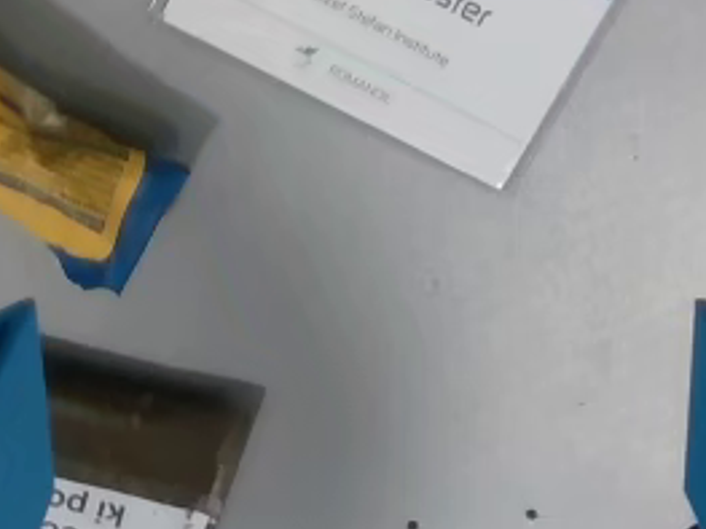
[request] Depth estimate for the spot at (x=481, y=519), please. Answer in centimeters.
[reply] 48.3
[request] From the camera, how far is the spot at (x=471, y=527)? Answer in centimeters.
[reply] 48.5
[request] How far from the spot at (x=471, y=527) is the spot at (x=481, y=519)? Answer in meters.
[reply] 0.004
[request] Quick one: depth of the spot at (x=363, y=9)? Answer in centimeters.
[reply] 42.3
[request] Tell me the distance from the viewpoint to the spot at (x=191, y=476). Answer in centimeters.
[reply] 46.9
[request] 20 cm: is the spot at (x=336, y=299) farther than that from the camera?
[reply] yes
